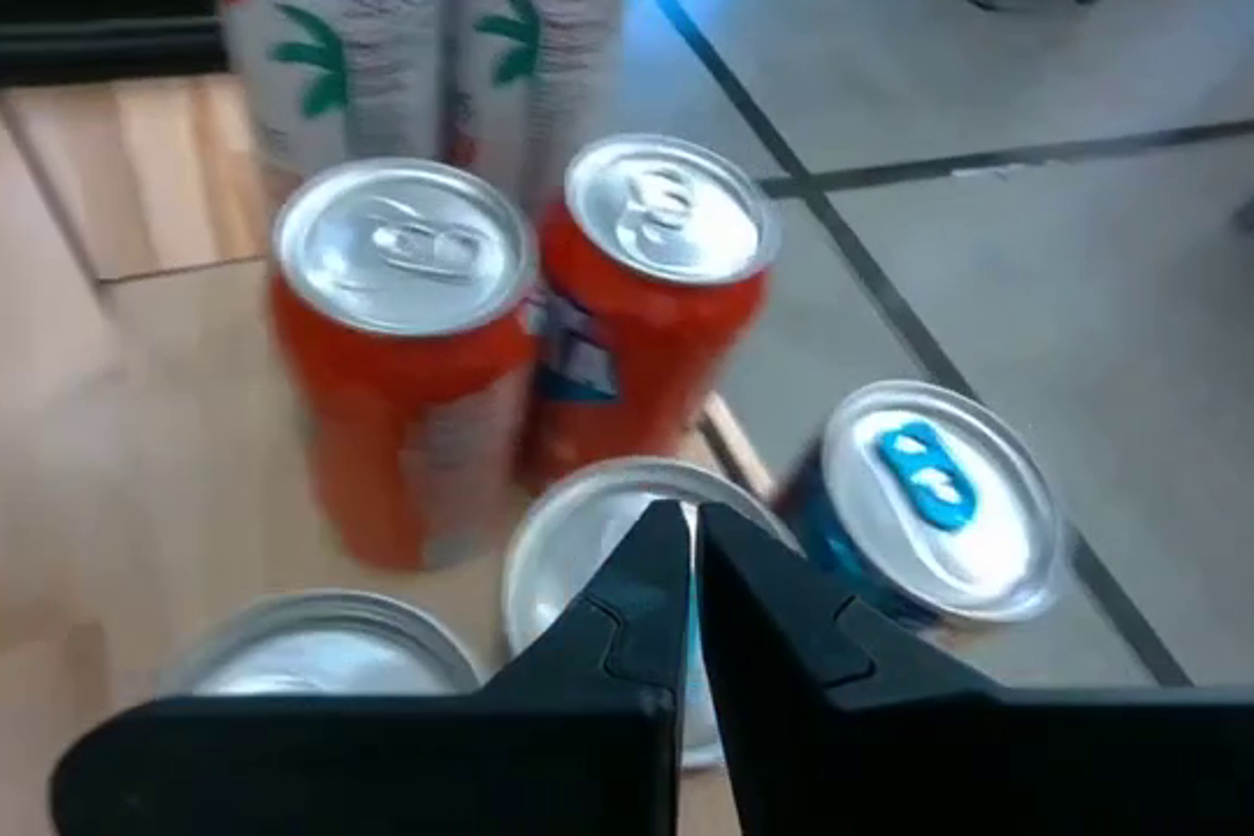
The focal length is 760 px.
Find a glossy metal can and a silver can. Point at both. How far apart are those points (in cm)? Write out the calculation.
Glossy metal can: pixel (913, 502), depth ≈ 14.4 cm
Silver can: pixel (584, 514), depth ≈ 12.8 cm
Offset across the image ≈ 6.2 cm
Depth offset = 14.4 − 12.8 = 1.6 cm
Distance = √(offset across the image² + depth offset²) = √(6.2² + 1.6²) = 6.4 cm
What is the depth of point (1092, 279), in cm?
192.0
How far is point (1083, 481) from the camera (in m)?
1.530
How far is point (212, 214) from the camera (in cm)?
37.0
